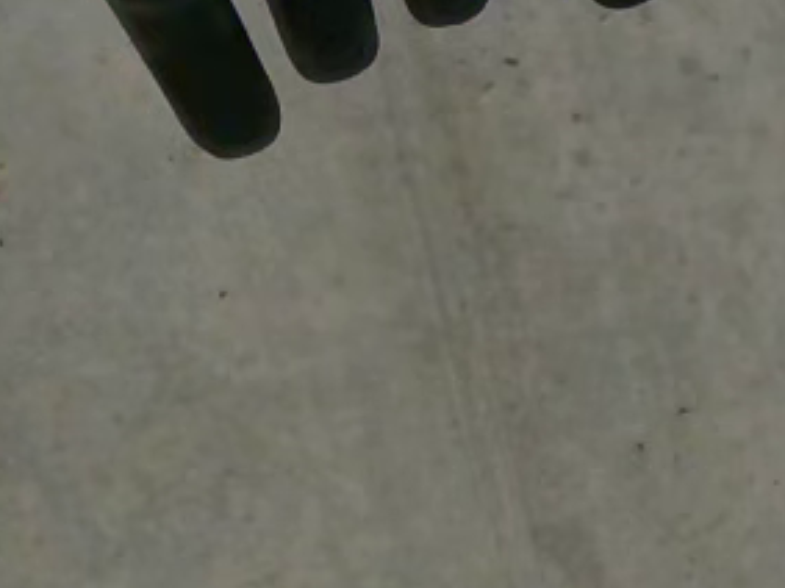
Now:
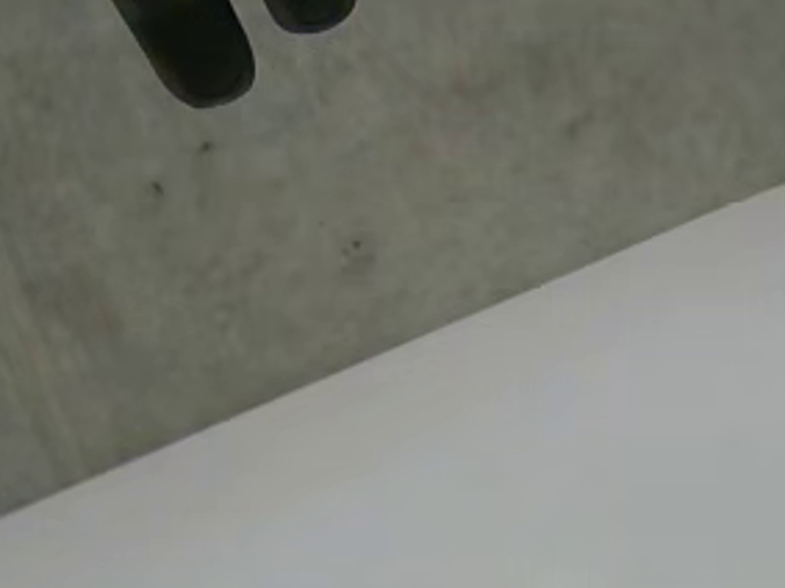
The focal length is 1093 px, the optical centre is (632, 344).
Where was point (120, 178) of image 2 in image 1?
[612, 440]
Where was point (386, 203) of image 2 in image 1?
out of view
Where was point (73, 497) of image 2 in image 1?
out of view
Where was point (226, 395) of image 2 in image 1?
out of view
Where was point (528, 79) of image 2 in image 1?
out of view
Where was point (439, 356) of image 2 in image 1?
out of view
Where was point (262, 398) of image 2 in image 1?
out of view
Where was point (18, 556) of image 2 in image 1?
out of view
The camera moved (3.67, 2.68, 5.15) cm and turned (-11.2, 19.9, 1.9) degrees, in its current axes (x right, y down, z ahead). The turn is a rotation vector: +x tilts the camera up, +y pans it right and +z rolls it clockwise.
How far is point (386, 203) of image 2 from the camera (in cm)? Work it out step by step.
In image 1: out of view, so can't triangulate
Estimated depth ~ 75.3 cm
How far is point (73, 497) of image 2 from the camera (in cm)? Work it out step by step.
In image 1: out of view, so can't triangulate
Estimated depth ~ 62.1 cm
